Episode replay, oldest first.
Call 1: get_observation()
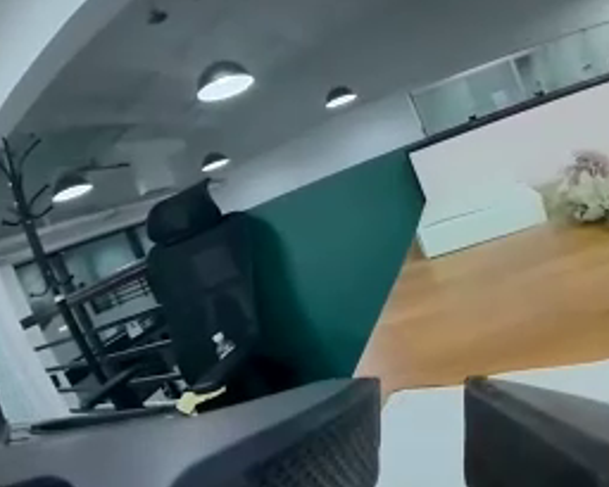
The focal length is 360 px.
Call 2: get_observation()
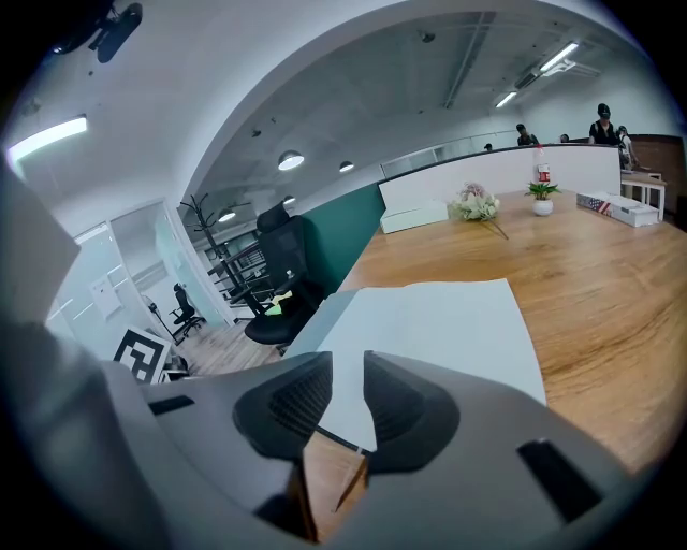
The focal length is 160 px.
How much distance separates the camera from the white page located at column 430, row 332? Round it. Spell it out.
Fifteen centimetres

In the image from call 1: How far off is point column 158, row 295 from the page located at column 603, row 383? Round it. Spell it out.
One hundred forty-two centimetres

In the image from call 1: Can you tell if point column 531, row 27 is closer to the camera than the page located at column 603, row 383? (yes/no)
No

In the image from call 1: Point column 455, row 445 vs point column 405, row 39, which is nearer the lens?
Point column 455, row 445

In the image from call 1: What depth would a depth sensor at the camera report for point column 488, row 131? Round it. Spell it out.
Eighty centimetres

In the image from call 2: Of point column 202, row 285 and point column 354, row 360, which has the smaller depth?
Point column 354, row 360

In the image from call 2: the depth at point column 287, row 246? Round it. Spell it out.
One hundred fifteen centimetres

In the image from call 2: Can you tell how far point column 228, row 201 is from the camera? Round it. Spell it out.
Three hundred sixty-eight centimetres

